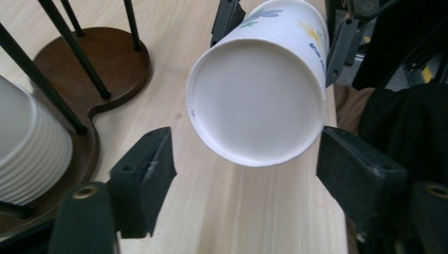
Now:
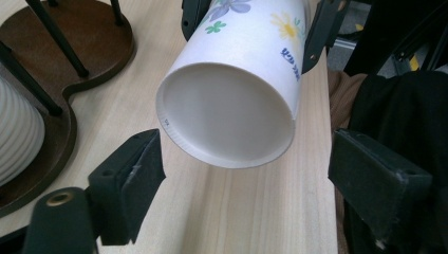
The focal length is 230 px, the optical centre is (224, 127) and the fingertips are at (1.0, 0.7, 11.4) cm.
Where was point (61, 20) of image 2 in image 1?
[87, 48]
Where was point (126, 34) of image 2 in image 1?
[143, 58]
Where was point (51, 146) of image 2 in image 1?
[77, 163]
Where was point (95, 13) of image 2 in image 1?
[116, 40]
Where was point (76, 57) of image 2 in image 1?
[100, 81]
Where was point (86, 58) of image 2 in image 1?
[108, 81]
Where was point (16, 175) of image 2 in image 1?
[47, 189]
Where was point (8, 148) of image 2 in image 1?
[44, 164]
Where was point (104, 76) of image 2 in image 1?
[124, 98]
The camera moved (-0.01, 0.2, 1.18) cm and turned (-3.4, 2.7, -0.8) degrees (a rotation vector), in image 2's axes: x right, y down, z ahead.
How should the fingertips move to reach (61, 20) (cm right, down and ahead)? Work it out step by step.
Match in image 1: (87, 48)
Lens distortion: small
With the camera's turn undone = (87, 48) rotated by (3.4, -2.7, 0.8) degrees = (70, 28)
Shift in x = 70 - 61 = 9 px, too small to triangulate
Depth by eye ~ 20.7 cm
Right of the camera = (x - centre x) * depth / focal length = (61 - 224) * 20.7 / 230 = -14.7 cm
Down from the camera = (y - centre y) * depth / focal length = (20 - 127) * 20.7 / 230 = -9.6 cm
Offset = (right, down, depth) - fingertips = (-14.7, -9.6, 20.7) - (1.0, 0.7, 11.4) = (-15.7, -10.3, 9.3) cm
Would closing now pinch that exact spot? no
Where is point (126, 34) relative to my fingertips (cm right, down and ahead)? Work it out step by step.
Match in image 1: (143, 58)
Lens distortion: small
With the camera's turn undone = (143, 58) rotated by (3.4, -2.7, 0.8) degrees = (130, 40)
Shift in y = 40 - 34 = 6 px, too small to triangulate
Depth by eye ~ 21.1 cm
Right of the camera = (x - centre x) * depth / focal length = (126 - 224) * 21.1 / 230 = -9.0 cm
Down from the camera = (y - centre y) * depth / focal length = (34 - 127) * 21.1 / 230 = -8.5 cm
Offset = (right, down, depth) - fingertips = (-9.0, -8.5, 21.1) - (1.0, 0.7, 11.4) = (-10.0, -9.2, 9.7) cm
Would closing now pinch that exact spot? no
